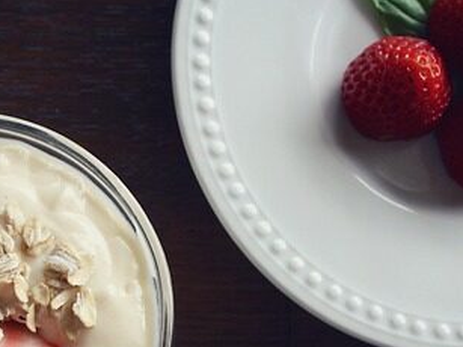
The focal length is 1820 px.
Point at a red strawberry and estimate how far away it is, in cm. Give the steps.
Location: (395, 89)
Opposite edges: (350, 118), (442, 59)
Apparent size = √((442 − 350)² + (118 − 59)²) = 109 px
Actual size ≈ 3.3 cm
Distance from the camera = focal length × actual size / apparent size = 1820 × 3.3 / 109 = 55.1 cm
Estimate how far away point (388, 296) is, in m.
0.549
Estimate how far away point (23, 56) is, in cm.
56.7
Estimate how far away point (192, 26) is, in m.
0.549
